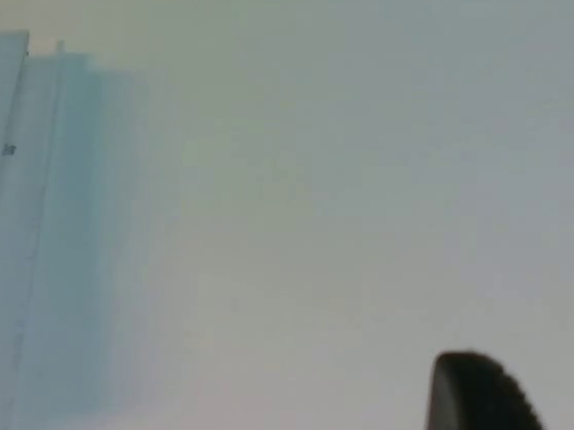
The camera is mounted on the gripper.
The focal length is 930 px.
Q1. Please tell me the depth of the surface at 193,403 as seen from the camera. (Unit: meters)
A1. Roughly 0.271 m.

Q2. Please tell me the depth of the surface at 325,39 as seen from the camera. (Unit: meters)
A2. Roughly 0.463 m.

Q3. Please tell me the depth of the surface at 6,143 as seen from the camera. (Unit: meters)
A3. Roughly 0.341 m.

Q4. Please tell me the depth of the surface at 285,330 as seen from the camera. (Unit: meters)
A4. Roughly 0.298 m.

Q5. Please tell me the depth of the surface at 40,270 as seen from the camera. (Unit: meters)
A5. Roughly 0.313 m.

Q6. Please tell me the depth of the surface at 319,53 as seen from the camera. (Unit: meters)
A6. Roughly 0.450 m.

